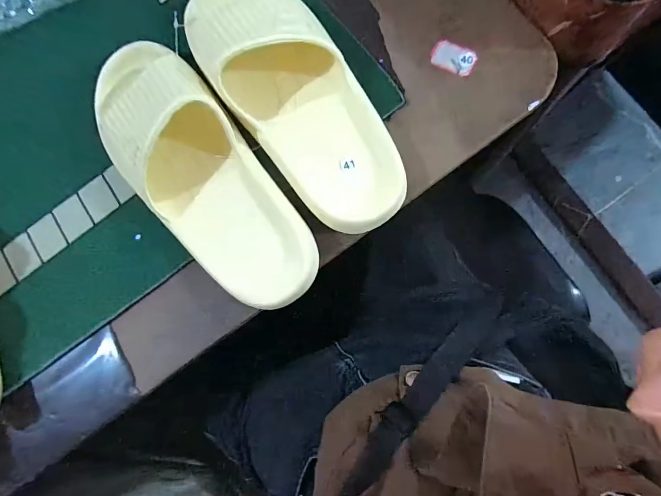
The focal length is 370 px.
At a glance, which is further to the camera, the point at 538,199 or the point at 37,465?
the point at 538,199

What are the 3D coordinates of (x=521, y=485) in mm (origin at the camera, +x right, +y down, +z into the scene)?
(97, 121, 188)

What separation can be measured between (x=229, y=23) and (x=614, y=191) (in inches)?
41.04

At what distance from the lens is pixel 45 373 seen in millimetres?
331

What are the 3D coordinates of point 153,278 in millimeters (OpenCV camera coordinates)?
(-169, 28, 346)

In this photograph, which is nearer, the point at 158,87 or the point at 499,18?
the point at 158,87

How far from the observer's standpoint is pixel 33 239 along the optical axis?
35.1cm

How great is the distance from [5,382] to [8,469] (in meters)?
0.079

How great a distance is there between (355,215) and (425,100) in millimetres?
123

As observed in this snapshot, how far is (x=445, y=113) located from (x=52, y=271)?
384mm

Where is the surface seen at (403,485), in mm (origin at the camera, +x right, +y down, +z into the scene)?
(50, 163, 252)

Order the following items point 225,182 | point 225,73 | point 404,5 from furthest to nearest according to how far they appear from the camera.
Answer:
point 404,5 → point 225,182 → point 225,73

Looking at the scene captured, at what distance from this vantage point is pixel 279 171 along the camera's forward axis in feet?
1.024

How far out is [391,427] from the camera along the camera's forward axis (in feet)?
1.015

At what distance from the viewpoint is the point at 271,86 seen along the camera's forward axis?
310 millimetres

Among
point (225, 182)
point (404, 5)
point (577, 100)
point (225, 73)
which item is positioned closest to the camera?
point (225, 73)

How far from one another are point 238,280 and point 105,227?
0.490 feet

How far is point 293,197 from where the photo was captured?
311mm

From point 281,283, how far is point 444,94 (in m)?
0.213

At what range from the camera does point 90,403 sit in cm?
33.2

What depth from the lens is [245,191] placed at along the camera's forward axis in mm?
304

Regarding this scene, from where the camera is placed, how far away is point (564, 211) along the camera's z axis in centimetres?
96.1

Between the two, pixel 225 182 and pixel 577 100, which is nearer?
pixel 225 182
